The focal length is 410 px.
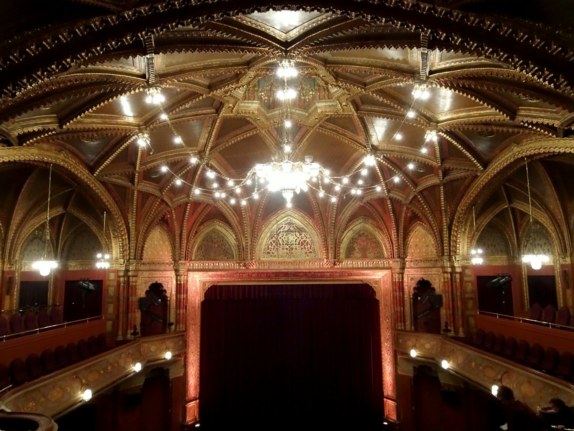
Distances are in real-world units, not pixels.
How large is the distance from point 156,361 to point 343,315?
24.0ft

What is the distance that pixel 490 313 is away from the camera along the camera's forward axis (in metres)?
13.2

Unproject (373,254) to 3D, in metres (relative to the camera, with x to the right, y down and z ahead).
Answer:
(3.44, 1.56, 16.39)

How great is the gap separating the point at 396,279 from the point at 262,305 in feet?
18.1

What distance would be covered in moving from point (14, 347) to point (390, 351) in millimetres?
12203

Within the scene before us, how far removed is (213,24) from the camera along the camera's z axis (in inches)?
238

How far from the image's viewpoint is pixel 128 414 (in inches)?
540

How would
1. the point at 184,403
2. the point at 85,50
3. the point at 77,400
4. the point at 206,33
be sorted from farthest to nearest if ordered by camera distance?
the point at 184,403, the point at 77,400, the point at 206,33, the point at 85,50

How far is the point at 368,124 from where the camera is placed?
38.5 ft

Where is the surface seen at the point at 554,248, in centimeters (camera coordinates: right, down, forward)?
(956, 119, 1478)

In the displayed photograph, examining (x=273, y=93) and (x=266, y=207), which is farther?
(x=266, y=207)

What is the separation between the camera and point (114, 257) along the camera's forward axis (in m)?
14.1

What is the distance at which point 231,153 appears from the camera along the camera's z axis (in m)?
13.9

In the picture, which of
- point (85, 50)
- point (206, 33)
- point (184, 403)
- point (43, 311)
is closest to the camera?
point (85, 50)

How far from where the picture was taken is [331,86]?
34.1ft

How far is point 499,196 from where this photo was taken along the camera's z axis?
1535 centimetres

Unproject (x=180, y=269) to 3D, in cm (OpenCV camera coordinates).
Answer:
(-417, 210, 1617)

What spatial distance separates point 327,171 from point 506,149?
4.72 m

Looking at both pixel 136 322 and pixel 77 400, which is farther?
pixel 136 322

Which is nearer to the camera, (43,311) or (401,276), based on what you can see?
(43,311)

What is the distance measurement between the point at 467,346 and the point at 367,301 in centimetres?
500

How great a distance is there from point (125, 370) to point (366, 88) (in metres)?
10.7

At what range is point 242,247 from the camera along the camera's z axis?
16531 millimetres
